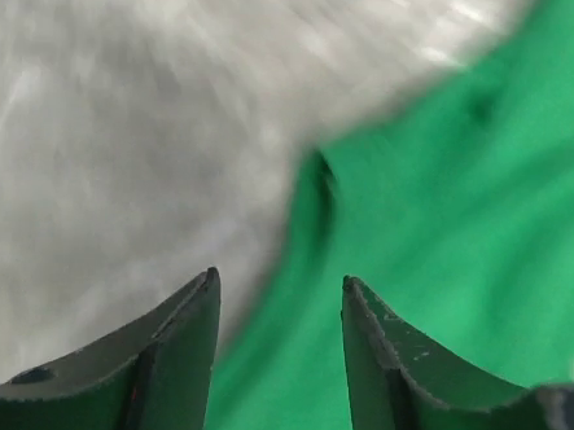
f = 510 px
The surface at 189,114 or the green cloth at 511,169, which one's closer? The surface at 189,114 sits closer.
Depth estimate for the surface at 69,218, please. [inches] 6.5 in, roughly.
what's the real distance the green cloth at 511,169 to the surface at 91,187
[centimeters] My estimate is 18.7 cm.
